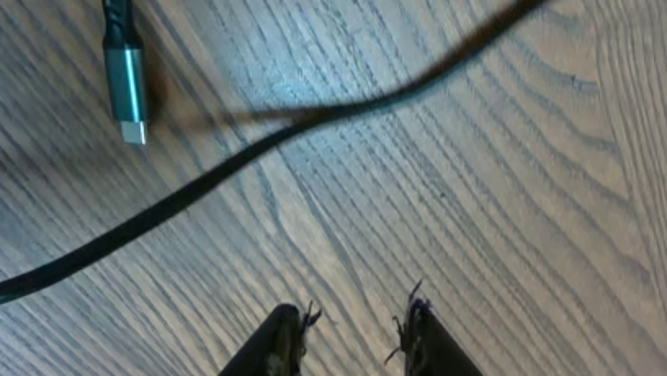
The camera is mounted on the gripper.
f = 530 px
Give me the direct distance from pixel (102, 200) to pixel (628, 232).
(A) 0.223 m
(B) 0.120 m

A

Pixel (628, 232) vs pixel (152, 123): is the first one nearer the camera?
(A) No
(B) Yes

A

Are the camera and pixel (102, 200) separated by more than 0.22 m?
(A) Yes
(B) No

B

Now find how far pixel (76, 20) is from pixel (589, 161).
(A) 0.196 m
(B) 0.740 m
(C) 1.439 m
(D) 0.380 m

A

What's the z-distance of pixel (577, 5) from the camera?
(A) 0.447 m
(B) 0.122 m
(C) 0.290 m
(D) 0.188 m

D

